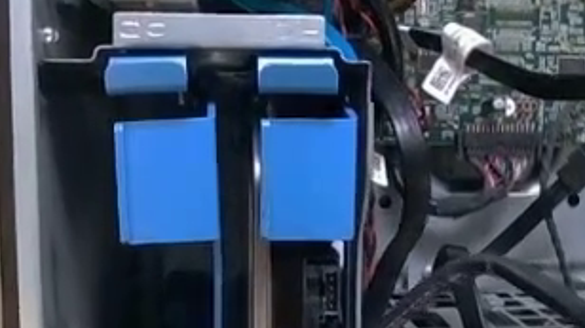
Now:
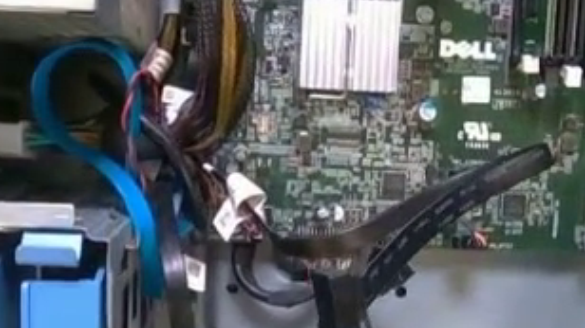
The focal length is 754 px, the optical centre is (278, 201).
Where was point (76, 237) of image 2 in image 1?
[328, 61]
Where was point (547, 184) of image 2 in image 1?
out of view
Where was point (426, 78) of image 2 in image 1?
out of view
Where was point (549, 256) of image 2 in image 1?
out of view
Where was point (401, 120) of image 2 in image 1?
out of view
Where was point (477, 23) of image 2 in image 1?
out of view
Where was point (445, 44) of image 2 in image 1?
out of view
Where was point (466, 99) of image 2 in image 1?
out of view
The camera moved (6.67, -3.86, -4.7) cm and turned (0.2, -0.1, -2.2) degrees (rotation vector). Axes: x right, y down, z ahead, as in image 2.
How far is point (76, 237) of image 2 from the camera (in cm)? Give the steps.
In image 1: (328, 61)
Lens distortion: small
Corrected for the turn = (328, 61) rotated by (-0.2, 0.1, 2.2) degrees = (335, 66)
Shift in x = 335 - 76 = 259 px
Pixels from centre = 335 - 278 = 57 px
Depth = (focal length · move right - pixels from centre · move ahead) / shift = (754 · 6.67 - 57 · (-4.7)) / 259 = (5029.18 - (-267.9)) / 259 = 5297.08 / 259 = 20.5 cm
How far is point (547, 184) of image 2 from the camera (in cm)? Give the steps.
In image 1: out of view, so can't triangulate
Estimated depth ≈ 35.2 cm
